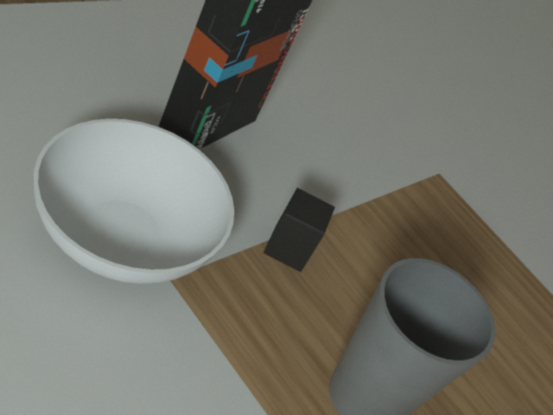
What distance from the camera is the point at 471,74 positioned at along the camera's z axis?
0.990 m

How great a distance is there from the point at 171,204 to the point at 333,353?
0.542 ft

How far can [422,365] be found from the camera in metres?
0.550

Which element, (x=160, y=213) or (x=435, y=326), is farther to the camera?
(x=160, y=213)

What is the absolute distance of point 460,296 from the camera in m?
0.603

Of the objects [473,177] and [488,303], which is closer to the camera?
[488,303]

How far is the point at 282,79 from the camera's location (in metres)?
0.860

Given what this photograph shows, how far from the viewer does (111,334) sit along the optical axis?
1.981ft

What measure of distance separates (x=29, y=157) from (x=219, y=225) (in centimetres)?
15.5

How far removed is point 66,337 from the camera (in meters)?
0.590

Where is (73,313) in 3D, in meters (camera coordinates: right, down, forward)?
(-0.135, 0.071, 0.604)

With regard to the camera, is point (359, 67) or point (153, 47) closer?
point (153, 47)

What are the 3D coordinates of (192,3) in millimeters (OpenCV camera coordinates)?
(-83, -200, 888)

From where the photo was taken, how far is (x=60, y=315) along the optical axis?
599 millimetres

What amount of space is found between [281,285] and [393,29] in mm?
418

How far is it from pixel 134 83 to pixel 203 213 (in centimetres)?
16.6

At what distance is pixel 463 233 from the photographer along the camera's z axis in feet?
2.641
